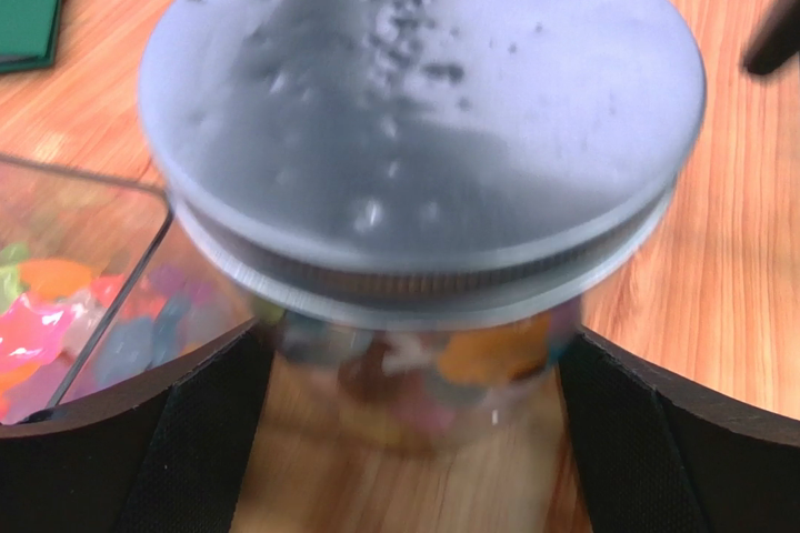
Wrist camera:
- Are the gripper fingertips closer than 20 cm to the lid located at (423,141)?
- yes
